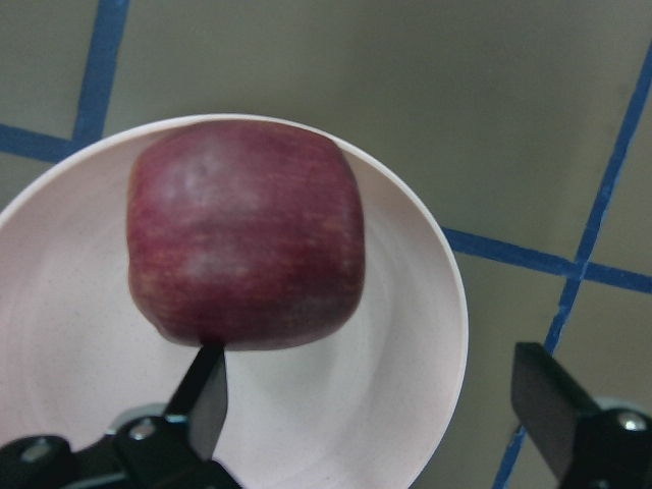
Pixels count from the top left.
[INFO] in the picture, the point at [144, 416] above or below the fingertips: Below
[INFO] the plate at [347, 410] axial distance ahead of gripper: 59 mm
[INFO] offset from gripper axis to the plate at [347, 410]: Left by 6 mm; down by 55 mm
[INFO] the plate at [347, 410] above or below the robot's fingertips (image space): Below
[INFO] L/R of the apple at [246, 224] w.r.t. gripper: Left
